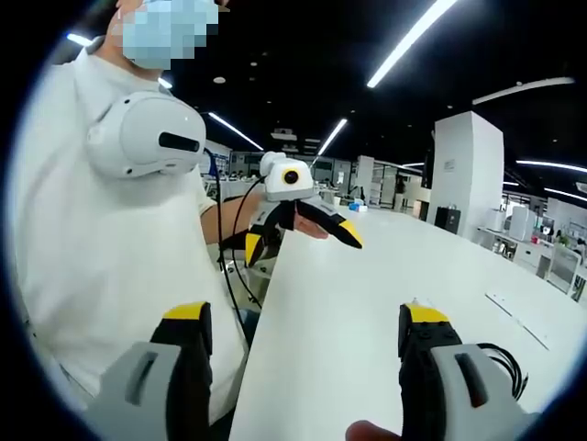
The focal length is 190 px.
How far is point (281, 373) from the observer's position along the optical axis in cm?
17.6

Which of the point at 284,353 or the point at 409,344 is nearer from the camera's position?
the point at 409,344

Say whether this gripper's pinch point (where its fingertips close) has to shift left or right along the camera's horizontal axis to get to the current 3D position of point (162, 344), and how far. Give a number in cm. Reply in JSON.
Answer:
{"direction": "left", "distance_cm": 7.3}

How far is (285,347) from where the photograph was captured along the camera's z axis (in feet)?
0.725

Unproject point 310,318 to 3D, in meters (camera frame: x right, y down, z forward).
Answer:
(0.012, 0.157, 0.290)

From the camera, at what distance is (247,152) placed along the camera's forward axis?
202.48 inches

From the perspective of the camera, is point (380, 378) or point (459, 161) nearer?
point (380, 378)

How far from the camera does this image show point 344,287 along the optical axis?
0.401m

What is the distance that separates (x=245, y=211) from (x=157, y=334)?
352mm

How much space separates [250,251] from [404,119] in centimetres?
424.8

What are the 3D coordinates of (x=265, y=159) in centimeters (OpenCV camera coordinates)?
(-6.4, -10.8, 31.6)

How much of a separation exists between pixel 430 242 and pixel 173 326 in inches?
41.69

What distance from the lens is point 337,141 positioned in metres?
5.220

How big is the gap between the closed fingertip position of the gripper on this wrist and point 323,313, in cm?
20.5

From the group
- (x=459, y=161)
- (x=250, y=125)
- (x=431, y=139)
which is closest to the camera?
(x=459, y=161)

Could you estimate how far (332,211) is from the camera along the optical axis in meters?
0.306

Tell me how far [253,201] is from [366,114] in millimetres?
3992

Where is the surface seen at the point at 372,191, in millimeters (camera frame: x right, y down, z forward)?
(1943, -858, 5114)

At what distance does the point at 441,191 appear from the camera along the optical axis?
269.1 centimetres

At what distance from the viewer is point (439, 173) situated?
2.743m

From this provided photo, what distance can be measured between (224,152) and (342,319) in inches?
226.58

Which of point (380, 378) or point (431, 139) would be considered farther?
point (431, 139)

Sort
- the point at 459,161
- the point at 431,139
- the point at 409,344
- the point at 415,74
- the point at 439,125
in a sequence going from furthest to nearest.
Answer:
the point at 431,139 > the point at 439,125 > the point at 459,161 > the point at 415,74 > the point at 409,344

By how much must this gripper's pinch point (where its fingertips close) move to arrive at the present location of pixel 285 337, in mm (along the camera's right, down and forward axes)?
(-36, 109, 113)

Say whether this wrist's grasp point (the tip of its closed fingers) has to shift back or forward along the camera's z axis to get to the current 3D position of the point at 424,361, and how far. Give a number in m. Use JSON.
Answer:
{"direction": "back", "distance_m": 0.077}

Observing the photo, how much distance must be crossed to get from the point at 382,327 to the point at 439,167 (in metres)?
3.585

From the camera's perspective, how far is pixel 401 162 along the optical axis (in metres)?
4.975
